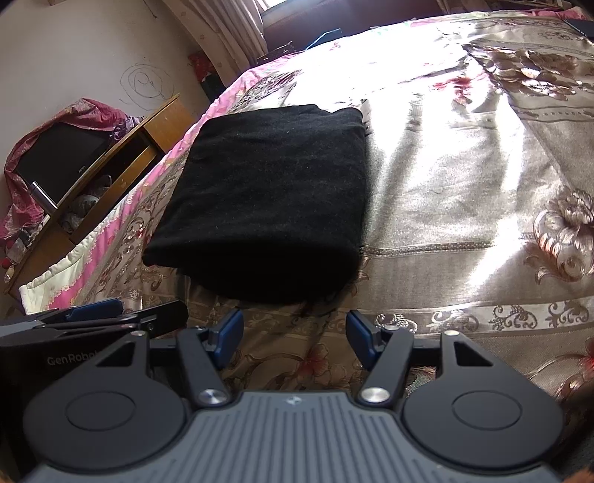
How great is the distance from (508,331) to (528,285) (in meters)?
0.03

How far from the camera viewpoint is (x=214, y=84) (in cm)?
204.2

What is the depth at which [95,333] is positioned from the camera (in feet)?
0.36

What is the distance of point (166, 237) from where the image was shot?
236 mm

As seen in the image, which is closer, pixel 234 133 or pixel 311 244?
pixel 311 244

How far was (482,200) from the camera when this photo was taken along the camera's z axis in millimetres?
162

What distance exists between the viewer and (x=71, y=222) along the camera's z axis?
2.907 feet

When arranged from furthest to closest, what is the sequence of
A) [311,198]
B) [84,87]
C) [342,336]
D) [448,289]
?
1. [84,87]
2. [311,198]
3. [342,336]
4. [448,289]

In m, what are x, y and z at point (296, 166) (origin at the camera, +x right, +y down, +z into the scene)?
(0.003, -0.070, 0.229)

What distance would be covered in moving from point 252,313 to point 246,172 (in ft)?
0.42

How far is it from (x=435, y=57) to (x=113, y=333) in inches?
22.88

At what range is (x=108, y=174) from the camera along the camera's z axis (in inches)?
42.72

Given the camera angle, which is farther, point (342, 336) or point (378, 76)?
point (378, 76)

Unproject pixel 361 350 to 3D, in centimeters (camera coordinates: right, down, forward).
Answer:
(2.7, 3.9, 9.9)

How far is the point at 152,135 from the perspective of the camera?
1182mm

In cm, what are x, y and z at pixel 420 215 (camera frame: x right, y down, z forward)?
(9.2, -2.5, 18.5)

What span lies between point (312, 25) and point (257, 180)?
2077 millimetres

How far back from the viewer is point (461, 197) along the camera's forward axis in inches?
6.83

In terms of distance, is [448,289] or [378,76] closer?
[448,289]

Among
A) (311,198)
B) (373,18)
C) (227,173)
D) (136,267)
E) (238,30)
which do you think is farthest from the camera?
(238,30)

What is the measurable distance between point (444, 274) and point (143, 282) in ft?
1.14

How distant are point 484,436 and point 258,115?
34.5cm

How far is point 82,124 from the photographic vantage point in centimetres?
112.1
